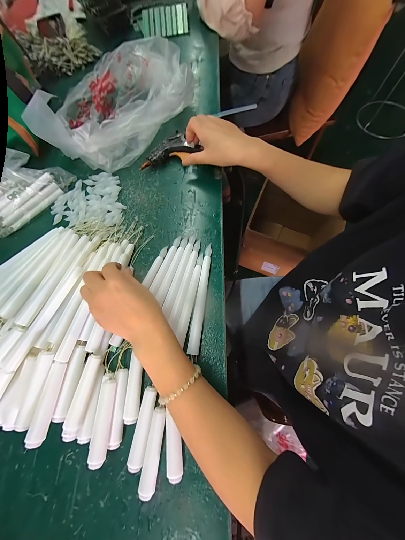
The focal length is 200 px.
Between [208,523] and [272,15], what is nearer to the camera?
[208,523]

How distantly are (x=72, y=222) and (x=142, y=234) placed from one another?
13.8 centimetres

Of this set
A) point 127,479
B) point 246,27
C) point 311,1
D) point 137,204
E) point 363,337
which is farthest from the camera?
point 311,1

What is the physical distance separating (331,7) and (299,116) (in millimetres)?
274

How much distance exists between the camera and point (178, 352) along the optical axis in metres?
0.230

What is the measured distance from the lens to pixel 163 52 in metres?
0.423

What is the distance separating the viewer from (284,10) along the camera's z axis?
0.557m

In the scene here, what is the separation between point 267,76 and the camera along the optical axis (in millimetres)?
729

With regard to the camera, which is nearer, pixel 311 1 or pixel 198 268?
pixel 198 268

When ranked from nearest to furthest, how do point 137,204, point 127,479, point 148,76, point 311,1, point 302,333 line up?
1. point 127,479
2. point 302,333
3. point 137,204
4. point 148,76
5. point 311,1

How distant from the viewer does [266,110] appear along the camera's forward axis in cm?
83.5

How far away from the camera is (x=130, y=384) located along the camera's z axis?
0.890ft

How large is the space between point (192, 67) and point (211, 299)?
600 mm

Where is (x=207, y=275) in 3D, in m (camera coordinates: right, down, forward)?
(0.009, 0.009, 0.318)

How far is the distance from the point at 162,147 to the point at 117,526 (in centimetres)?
57.1

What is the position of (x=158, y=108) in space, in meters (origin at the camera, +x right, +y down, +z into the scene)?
(-0.082, -0.297, 0.363)

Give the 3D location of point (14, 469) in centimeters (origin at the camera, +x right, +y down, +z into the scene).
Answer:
(-24.6, 26.2, 25.8)

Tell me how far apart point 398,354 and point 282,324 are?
252mm

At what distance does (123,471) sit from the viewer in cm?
25.1

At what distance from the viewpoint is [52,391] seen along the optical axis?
24.5cm

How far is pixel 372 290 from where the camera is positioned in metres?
0.221

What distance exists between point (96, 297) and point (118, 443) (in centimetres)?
18.8

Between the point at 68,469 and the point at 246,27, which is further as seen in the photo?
the point at 246,27
